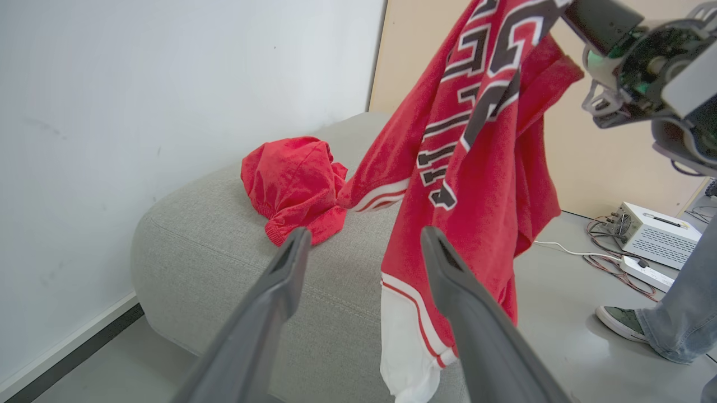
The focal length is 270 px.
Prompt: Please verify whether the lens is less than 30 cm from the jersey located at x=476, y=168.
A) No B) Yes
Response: B) Yes

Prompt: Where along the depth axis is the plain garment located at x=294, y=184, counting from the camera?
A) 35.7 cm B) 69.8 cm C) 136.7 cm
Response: A) 35.7 cm

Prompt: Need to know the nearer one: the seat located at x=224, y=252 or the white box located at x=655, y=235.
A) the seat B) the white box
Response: A) the seat

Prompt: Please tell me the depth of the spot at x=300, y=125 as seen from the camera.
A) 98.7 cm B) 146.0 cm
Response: A) 98.7 cm

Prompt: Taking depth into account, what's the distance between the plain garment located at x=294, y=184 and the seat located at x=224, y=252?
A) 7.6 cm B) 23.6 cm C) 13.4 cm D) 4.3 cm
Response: C) 13.4 cm

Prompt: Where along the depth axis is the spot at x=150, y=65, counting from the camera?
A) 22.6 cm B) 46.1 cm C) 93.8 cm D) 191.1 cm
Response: B) 46.1 cm

